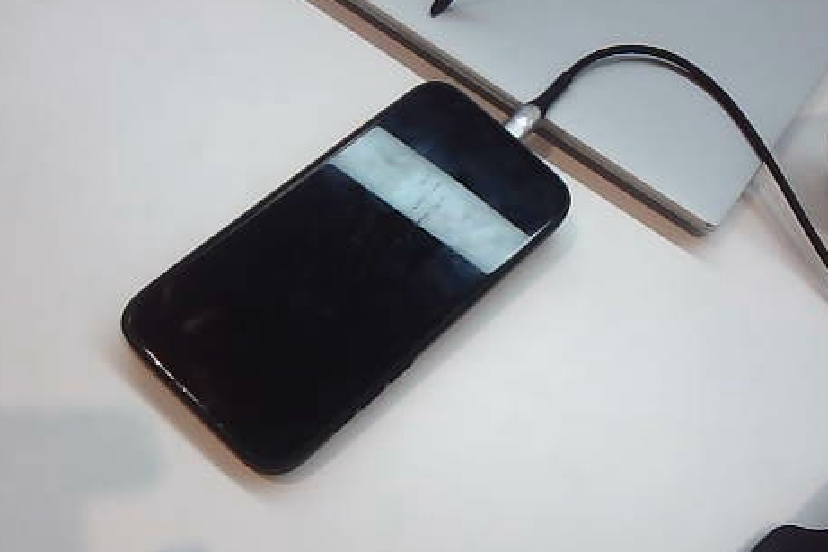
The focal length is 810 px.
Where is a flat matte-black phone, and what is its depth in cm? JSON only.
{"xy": [345, 270], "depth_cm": 29.6}
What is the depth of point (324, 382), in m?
0.279
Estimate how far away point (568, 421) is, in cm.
29.9
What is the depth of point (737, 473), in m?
0.301
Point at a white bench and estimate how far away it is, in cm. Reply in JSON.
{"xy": [577, 488], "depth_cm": 28.9}
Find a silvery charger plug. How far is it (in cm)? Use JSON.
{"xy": [527, 123], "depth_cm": 33.4}
